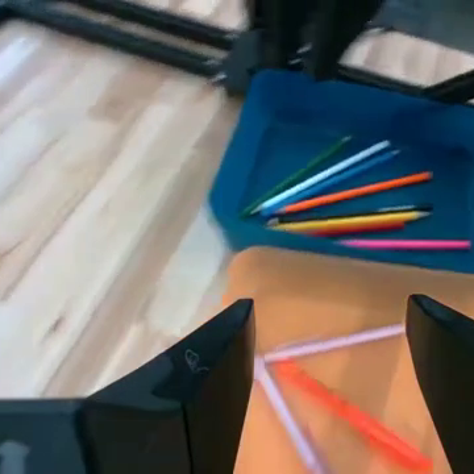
(1) To give the pale pink pen @ (292, 429) more sideways clearance from the light blue pen @ (381, 158), which way should the pale pink pen @ (292, 429) be slid in the image, right or left?
(a) right (b) left
Solution: (b)
(2) Was the camera aimed too far right to have the yellow marker @ (319, 224) centred?
(a) yes (b) no
Solution: (b)
(3) Dragging the mouse pointer from the pale pink pen @ (292, 429) to the light blue pen @ (381, 158) in this image, which way would it move, right or left?
(a) left (b) right
Solution: (b)
(4) If you read the image row by row starting at the bottom edge, which of the yellow marker @ (319, 224) or the pale pink pen @ (292, 429) comes up first?
(a) the yellow marker (b) the pale pink pen
Solution: (b)
